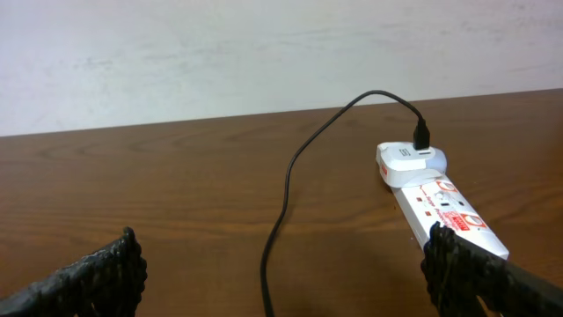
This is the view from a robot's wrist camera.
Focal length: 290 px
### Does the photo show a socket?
yes

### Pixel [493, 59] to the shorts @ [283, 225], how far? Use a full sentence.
I can't see the shorts here.

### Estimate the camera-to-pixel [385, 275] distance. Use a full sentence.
Pixel [385, 275] appears at a camera distance of 10.5 inches.

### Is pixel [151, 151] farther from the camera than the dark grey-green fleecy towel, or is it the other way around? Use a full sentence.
I don't see any dark grey-green fleecy towel in this image.

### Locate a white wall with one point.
[263, 53]

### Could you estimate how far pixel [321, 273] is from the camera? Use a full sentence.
Relative to the camera, pixel [321, 273] sits at a depth of 10.9 inches.

